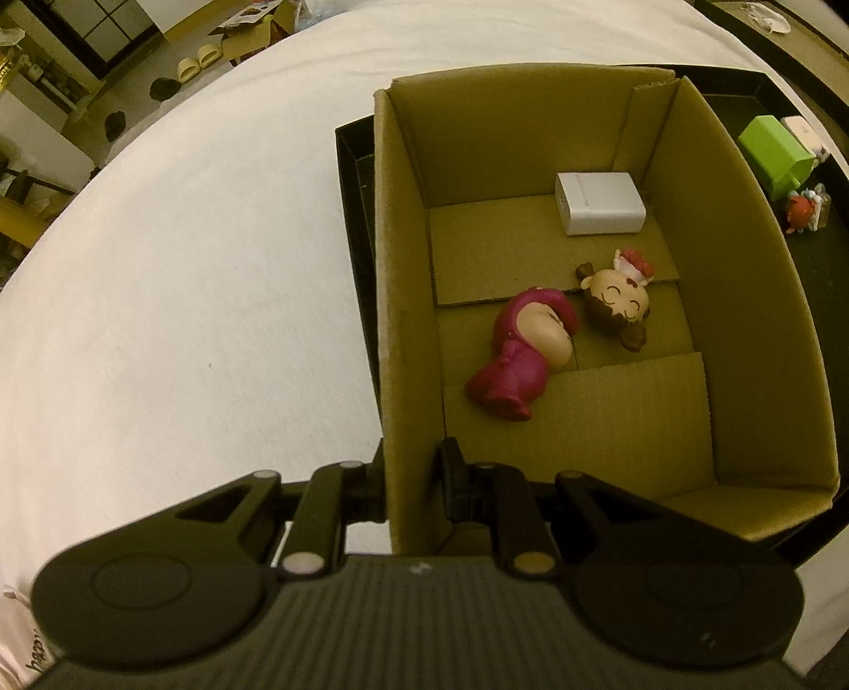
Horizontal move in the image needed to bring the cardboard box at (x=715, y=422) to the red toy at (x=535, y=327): left.
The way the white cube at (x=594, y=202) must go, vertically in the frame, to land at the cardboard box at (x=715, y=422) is down.
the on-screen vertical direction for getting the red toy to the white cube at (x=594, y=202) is up
